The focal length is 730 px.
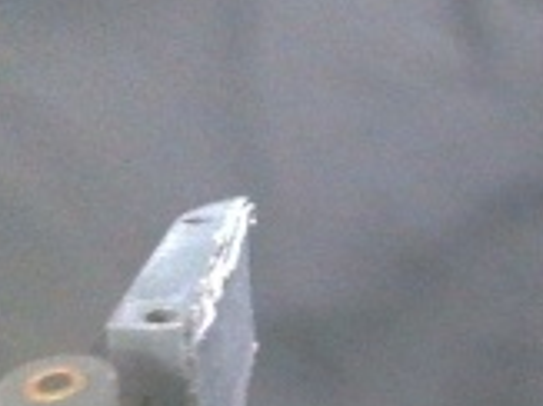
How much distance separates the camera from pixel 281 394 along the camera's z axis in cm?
20.2

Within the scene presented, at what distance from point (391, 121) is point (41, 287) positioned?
12.1 centimetres

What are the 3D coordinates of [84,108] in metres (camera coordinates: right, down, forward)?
(-0.061, -0.032, 0.250)

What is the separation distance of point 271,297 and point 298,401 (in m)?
0.031

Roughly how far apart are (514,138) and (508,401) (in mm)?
87

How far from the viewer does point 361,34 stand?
0.256 metres

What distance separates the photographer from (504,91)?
0.793 feet

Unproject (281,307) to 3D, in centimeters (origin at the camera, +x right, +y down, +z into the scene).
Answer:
(0.4, 3.1, 21.4)

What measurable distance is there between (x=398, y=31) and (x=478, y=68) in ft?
0.103

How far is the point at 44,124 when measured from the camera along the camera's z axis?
0.814 feet

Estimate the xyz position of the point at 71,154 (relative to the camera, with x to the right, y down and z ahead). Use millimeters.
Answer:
(-64, -16, 242)

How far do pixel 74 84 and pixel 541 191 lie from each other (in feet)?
0.523

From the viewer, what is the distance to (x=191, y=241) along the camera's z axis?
0.091m

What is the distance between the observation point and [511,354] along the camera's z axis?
20.1 centimetres

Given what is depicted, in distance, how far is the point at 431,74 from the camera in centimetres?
24.7

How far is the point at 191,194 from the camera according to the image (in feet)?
0.764

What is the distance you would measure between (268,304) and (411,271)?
0.144 feet

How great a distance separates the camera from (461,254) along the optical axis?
0.710 ft
